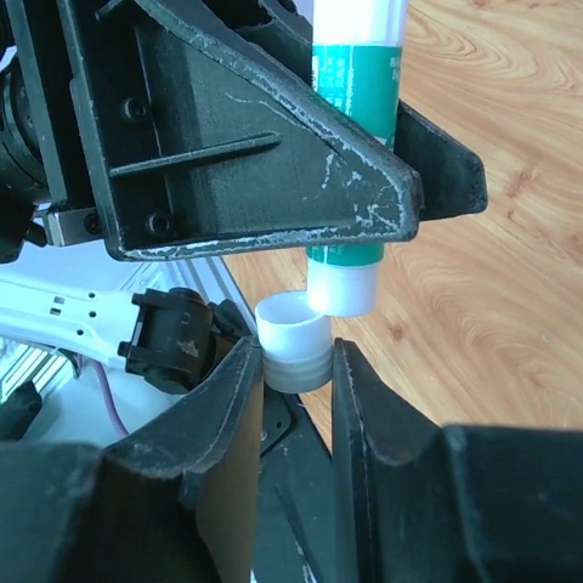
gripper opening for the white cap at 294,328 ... 1.8 centimeters
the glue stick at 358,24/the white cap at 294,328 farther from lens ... the white cap
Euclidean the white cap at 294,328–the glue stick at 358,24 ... 6.9 centimeters
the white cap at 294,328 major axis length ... 2.7 centimeters
